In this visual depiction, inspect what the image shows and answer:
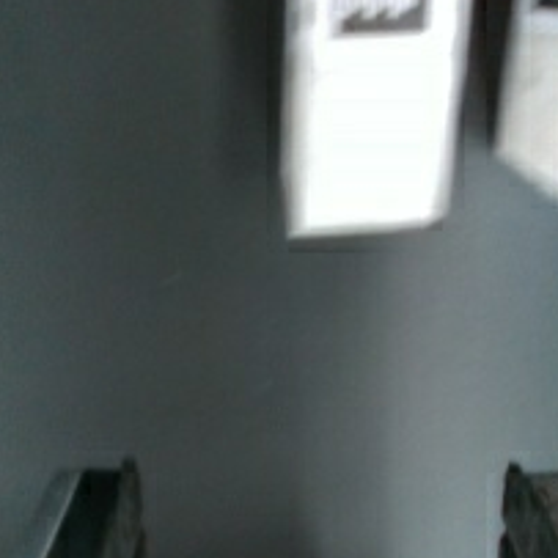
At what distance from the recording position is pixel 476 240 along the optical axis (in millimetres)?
135

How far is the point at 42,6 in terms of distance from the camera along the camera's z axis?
11.3 cm

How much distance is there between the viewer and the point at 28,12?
0.371 ft

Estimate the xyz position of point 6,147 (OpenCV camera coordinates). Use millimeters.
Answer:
(-73, -20, 119)

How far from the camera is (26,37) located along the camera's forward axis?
0.374 ft

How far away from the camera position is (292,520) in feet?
0.491

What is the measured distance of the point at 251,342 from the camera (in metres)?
0.136

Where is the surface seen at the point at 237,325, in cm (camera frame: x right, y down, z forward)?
(-1.3, 0.8, 13.4)

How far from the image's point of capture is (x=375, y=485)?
15.0 cm

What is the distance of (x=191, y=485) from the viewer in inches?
5.66

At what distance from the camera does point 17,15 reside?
0.370 feet
